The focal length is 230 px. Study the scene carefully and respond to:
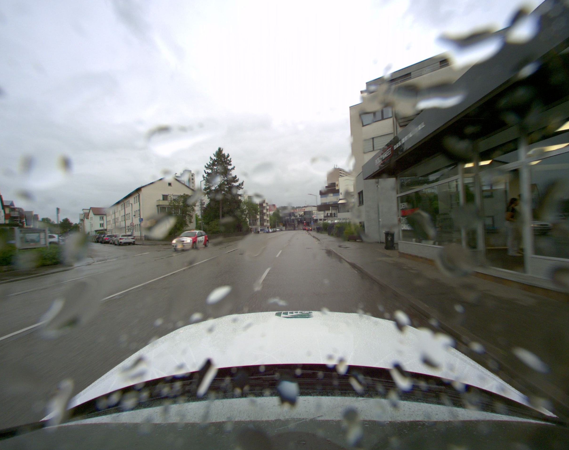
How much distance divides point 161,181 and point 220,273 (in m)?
41.2

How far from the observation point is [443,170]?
24.6 ft

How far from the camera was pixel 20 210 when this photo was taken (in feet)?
213

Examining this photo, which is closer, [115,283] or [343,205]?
[115,283]

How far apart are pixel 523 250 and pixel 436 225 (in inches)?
110

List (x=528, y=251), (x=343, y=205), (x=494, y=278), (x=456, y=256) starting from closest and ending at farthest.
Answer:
1. (x=528, y=251)
2. (x=494, y=278)
3. (x=456, y=256)
4. (x=343, y=205)

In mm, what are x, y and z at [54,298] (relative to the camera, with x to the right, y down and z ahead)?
(-5379, 1700, 5541)

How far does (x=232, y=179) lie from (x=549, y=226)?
42.3 meters

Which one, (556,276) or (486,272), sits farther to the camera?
(486,272)

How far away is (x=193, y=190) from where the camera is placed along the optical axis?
151ft

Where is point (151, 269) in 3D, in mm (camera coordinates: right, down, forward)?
(-5164, 1704, 9101)

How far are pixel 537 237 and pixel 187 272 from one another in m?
9.10

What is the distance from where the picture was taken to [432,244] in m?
6.72

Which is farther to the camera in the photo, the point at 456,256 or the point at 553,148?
the point at 456,256

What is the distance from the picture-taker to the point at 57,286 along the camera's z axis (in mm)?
6879

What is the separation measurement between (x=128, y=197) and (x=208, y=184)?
1803 centimetres

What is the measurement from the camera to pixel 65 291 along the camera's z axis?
6.24 meters

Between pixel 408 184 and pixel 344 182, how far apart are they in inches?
1320

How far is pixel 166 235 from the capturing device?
31.6 m

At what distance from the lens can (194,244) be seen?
18302mm

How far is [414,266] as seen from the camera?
22.5ft

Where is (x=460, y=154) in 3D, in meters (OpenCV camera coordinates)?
(4.30, -1.70, 5.46)

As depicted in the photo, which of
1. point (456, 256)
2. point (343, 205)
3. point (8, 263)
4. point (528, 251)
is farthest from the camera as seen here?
point (343, 205)
